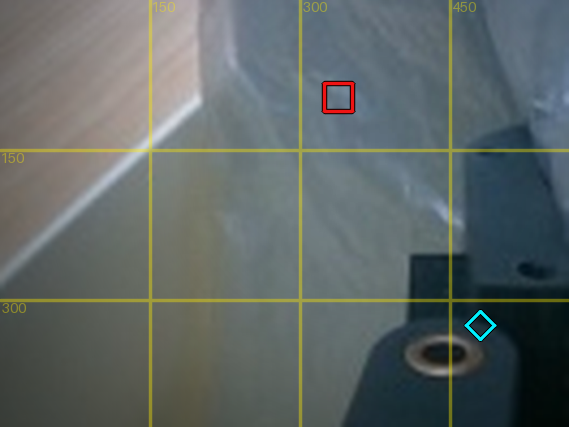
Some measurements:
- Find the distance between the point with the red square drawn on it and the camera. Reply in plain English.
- Relative to the camera, the point with the red square drawn on it sits at a depth of 14.0 cm.
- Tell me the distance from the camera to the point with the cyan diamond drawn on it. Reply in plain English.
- From the lens, the point with the cyan diamond drawn on it is about 7.5 cm away.
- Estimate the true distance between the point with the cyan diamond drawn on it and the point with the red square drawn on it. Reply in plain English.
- The 3D distance between the point with the cyan diamond drawn on it and the point with the red square drawn on it comes to 7.1 cm.
